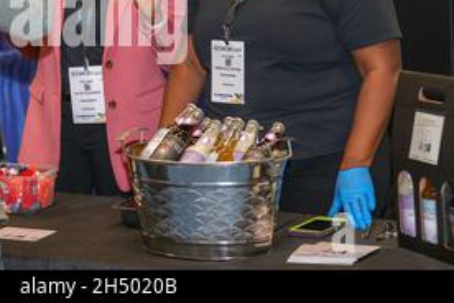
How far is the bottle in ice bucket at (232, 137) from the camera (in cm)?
222.2
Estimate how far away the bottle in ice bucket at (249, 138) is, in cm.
219.3
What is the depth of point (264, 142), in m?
2.225
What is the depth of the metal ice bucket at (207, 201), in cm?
213.7
